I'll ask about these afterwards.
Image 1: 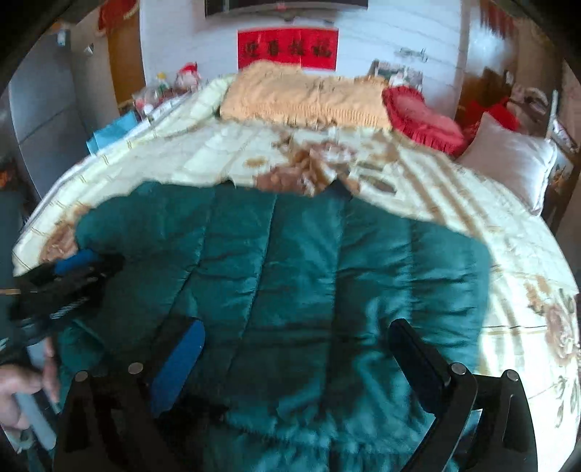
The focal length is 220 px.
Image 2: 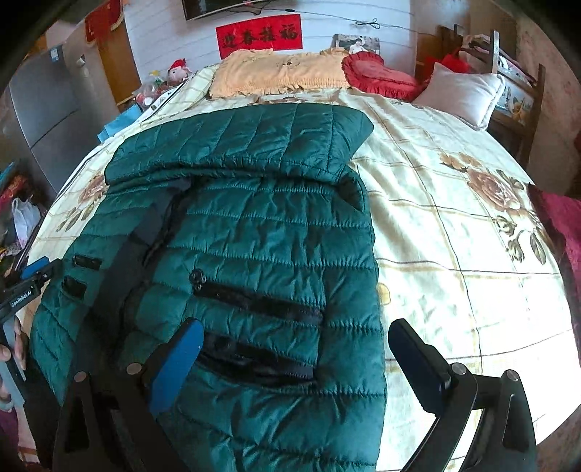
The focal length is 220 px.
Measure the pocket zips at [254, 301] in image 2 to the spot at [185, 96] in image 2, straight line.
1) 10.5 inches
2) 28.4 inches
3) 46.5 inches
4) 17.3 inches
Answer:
3)
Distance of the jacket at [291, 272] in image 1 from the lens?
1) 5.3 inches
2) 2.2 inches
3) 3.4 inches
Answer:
1)
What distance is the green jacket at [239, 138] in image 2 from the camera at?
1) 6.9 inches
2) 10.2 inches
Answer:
2)
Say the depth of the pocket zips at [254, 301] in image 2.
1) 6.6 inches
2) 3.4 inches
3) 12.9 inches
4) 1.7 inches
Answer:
1)
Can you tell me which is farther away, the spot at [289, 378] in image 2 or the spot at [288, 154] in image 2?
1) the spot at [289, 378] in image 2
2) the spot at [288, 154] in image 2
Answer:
2)
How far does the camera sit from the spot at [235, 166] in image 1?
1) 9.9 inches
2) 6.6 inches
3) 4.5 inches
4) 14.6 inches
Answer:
4)
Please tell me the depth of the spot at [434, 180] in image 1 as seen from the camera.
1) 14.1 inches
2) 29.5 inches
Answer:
1)
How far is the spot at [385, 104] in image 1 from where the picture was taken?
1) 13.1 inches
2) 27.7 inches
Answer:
2)
